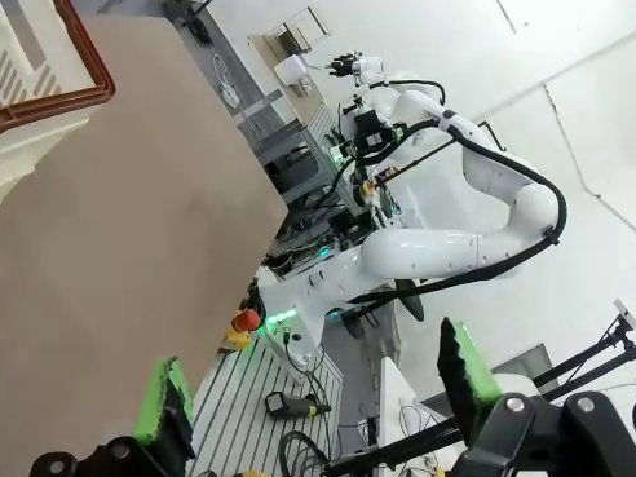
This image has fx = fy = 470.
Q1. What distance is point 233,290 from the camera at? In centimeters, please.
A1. It's about 79.9 centimeters away.

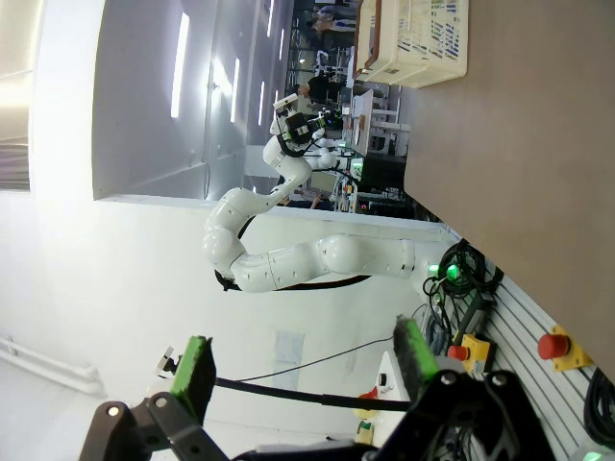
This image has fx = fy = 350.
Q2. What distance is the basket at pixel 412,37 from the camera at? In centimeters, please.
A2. It's about 60.2 centimeters away.

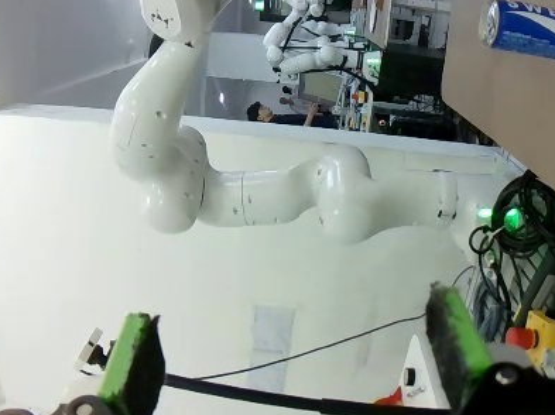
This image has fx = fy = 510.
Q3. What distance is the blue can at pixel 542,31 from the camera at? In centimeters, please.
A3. It's about 43.6 centimeters away.

